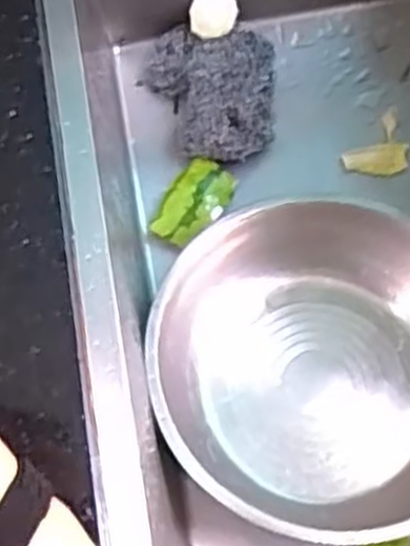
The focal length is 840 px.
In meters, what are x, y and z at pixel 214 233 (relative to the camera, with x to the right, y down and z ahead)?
(0.008, -0.033, 0.681)

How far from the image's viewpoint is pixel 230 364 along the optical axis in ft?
2.305

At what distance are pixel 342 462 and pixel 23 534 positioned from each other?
383 millimetres

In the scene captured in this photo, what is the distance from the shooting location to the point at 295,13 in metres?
0.820

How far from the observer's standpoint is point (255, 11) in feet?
2.645

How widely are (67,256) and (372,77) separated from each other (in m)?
0.413

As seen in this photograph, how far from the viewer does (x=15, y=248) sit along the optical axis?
1.751 ft

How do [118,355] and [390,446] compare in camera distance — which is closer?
[118,355]

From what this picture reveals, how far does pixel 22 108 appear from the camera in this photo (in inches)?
22.28

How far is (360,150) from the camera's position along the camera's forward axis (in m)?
0.783

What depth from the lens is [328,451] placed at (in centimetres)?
68.4

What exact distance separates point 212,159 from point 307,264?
13.1 cm

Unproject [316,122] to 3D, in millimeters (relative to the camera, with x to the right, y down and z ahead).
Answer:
(108, -146, 800)

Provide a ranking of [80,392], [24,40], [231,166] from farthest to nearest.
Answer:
[231,166], [24,40], [80,392]

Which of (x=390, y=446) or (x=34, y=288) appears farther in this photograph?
(x=390, y=446)

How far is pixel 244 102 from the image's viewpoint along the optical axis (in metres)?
0.758

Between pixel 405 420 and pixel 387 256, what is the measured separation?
13.3cm

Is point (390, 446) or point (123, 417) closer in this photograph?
point (123, 417)

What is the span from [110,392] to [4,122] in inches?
7.84

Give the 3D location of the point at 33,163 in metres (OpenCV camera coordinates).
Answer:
(-0.115, -0.074, 0.554)

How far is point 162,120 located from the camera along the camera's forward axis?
80.4cm

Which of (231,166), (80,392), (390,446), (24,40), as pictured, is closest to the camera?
(80,392)

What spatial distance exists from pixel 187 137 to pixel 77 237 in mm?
260
